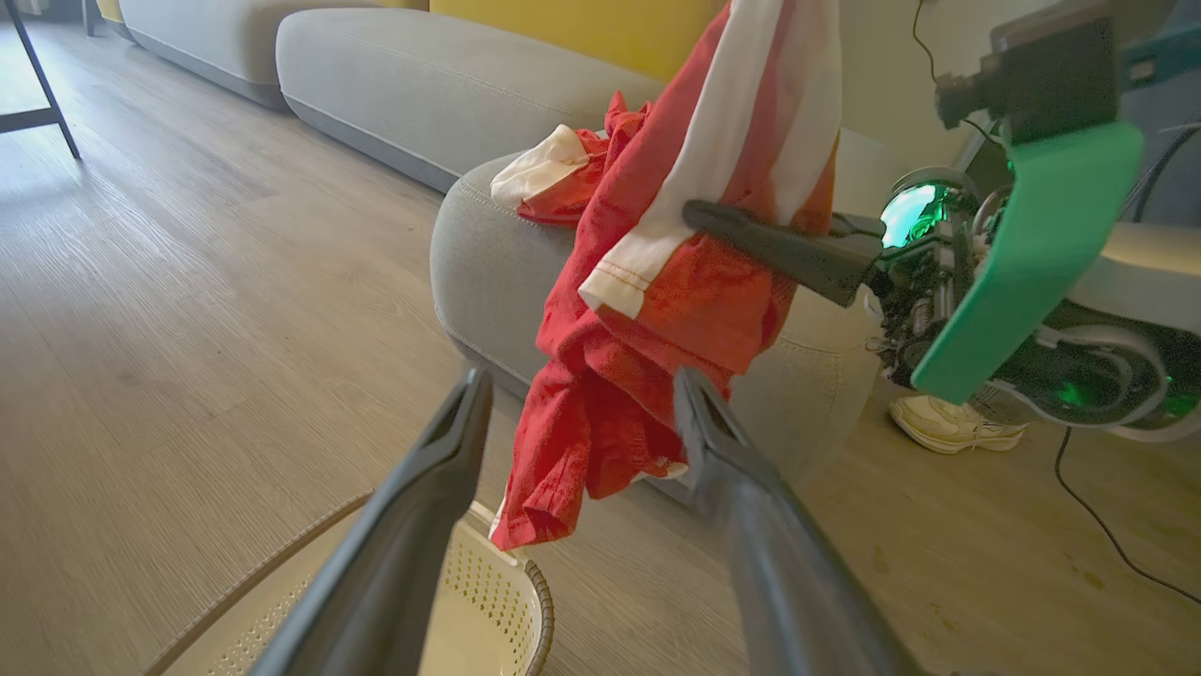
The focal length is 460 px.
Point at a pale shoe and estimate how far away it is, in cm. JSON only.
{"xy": [949, 423], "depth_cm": 77.9}
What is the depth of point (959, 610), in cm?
58.5
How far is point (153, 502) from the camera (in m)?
0.534
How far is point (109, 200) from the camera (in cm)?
98.5
